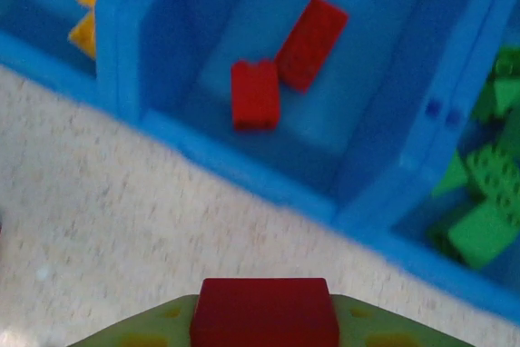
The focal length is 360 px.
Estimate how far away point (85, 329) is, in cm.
24.6
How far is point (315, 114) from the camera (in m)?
0.27
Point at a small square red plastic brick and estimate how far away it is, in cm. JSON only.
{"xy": [254, 82], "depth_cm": 23.9}
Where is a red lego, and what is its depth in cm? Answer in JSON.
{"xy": [264, 334], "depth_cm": 7.2}
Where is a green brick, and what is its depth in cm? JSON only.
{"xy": [496, 179], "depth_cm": 25.4}
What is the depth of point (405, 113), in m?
0.18
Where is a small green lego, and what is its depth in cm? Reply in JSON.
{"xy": [454, 179], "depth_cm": 23.9}
